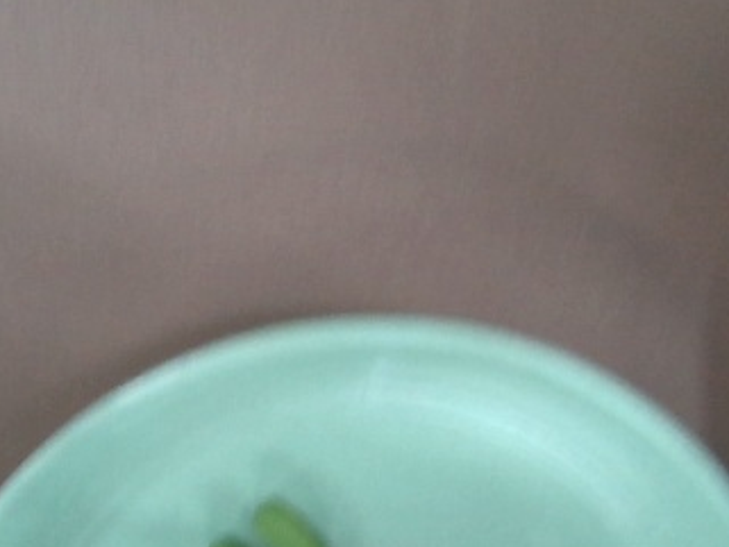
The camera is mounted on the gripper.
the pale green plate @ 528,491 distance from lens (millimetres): 199
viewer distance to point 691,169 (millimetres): 208
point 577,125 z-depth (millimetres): 205
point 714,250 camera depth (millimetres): 209
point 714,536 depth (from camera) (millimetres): 188
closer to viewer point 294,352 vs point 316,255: point 294,352
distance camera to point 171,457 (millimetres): 186
